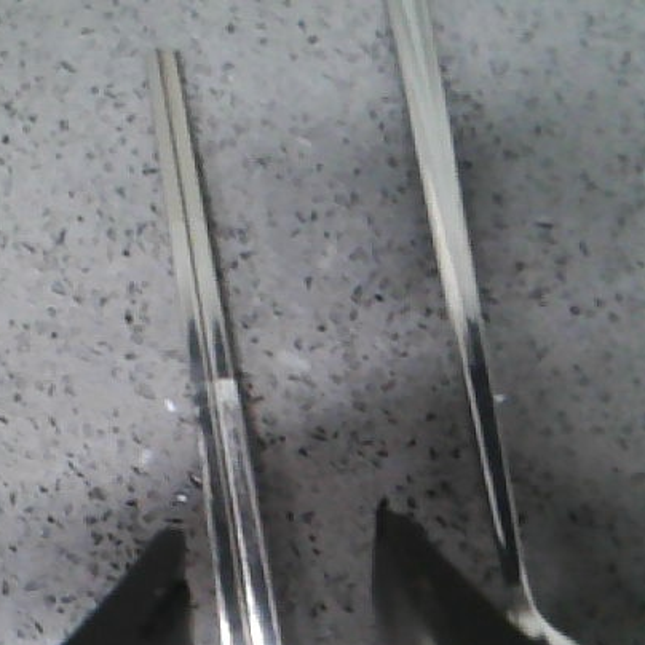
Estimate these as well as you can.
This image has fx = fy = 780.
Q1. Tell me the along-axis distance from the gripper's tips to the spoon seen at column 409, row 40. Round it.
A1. Approximately 9 cm.

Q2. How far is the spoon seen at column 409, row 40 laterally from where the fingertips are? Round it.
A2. Right 3 cm.

